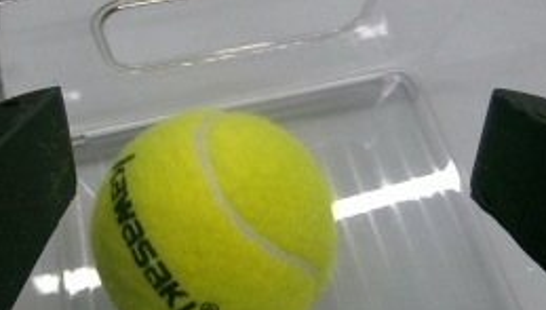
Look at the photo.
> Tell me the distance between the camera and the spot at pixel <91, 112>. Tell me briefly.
Its depth is about 17.7 cm.
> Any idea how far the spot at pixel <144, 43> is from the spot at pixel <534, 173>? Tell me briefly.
Just about 16.1 cm.
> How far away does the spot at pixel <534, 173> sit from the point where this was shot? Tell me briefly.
About 8.1 cm.
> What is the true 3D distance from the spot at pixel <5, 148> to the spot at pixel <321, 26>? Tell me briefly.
Close to 16.1 cm.
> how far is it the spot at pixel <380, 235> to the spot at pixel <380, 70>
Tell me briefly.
About 7.2 cm, straight-line.
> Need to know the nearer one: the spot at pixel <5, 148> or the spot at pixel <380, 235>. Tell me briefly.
The spot at pixel <5, 148>, it seems.
